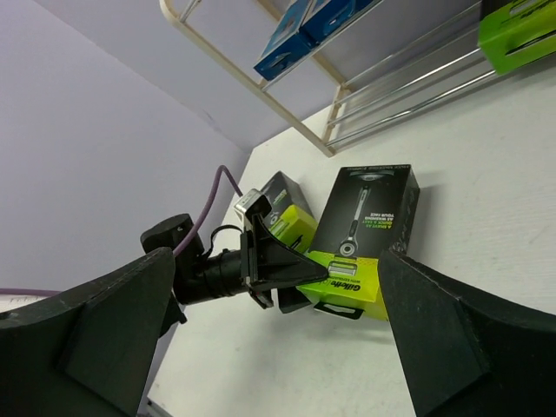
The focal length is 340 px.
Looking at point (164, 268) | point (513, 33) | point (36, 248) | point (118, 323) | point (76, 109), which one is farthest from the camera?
point (76, 109)

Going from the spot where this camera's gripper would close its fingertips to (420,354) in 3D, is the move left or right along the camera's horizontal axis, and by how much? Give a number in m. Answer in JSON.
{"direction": "right", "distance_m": 0.047}

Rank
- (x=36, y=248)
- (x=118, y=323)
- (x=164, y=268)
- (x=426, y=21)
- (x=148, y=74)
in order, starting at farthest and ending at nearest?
(x=148, y=74), (x=36, y=248), (x=426, y=21), (x=164, y=268), (x=118, y=323)

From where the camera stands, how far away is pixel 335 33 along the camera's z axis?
1.407 feet

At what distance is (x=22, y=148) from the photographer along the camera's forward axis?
710 mm

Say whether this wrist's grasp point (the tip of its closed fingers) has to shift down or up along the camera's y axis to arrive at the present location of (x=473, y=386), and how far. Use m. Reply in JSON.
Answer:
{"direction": "down", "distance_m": 0.021}

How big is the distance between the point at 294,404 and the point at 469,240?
0.287m

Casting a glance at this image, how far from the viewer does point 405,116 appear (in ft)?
1.801

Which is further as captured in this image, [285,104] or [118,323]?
[285,104]

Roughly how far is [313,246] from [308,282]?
57 mm

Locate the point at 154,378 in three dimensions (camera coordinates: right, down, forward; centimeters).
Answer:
(-27.4, 38.3, 76.0)

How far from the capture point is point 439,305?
91 millimetres

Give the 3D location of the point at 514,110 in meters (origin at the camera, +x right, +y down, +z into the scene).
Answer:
(0.283, -0.115, 0.402)

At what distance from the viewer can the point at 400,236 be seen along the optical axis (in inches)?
15.24

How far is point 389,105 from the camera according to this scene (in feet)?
1.983

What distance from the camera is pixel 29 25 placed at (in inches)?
29.84

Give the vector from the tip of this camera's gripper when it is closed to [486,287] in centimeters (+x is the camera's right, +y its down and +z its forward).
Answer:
(20.3, 5.8, 17.4)

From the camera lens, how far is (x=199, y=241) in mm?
444

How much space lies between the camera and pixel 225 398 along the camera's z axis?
1.740 feet

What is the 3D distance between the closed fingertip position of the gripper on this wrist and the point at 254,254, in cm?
26.2

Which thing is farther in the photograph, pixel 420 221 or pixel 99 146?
pixel 99 146

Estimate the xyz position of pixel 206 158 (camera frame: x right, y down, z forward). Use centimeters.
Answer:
(-20.0, -14.0, 97.9)

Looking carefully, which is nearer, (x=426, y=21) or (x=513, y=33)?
(x=513, y=33)

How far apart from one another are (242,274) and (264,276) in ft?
0.096

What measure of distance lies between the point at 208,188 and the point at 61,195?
36.2cm

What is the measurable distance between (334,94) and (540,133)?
1.569 ft

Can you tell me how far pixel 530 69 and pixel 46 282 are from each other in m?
0.893
